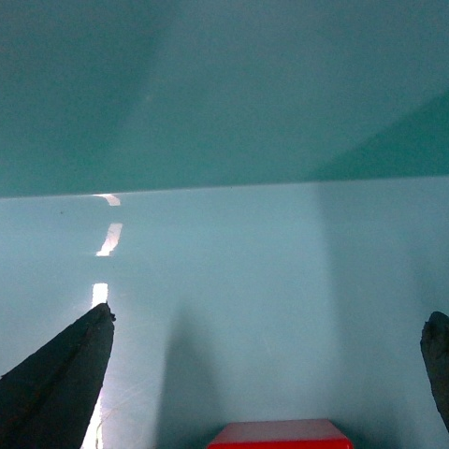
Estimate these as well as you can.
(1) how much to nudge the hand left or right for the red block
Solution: right by 0.2 cm
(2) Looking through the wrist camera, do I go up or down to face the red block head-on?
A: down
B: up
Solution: A
